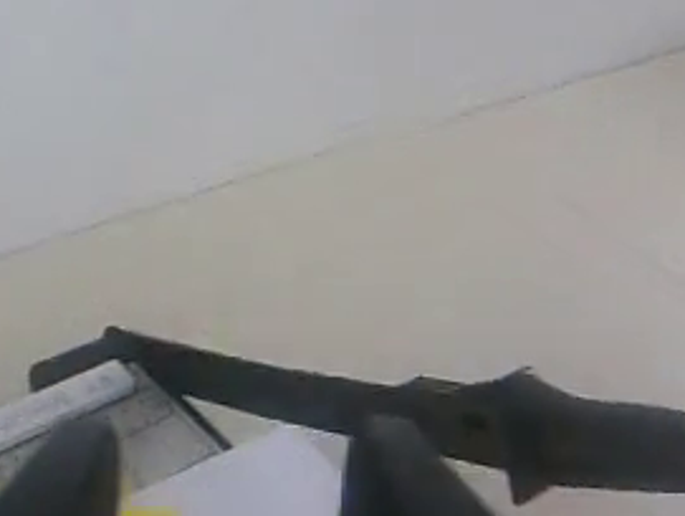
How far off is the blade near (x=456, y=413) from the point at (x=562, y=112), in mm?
555 mm.
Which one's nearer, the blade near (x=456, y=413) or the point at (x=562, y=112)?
The blade near (x=456, y=413).
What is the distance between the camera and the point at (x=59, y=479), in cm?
9.8 cm.
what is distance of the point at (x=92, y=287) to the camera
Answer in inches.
27.3 in.
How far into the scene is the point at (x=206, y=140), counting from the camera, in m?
0.747 m.
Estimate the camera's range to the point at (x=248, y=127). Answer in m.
0.767 m.
